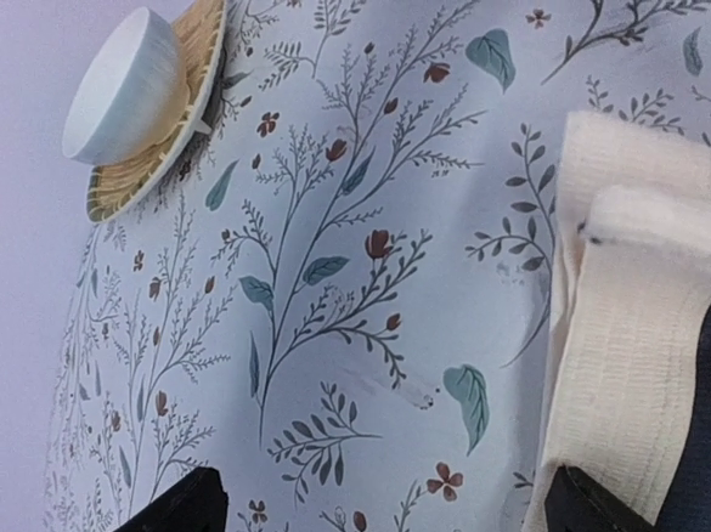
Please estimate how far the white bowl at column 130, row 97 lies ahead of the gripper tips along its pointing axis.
Still 16.1 centimeters.
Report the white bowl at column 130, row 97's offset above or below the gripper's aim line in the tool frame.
It's 10.3 centimeters up in the gripper's frame.
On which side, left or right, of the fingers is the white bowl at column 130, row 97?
I'm going with left.
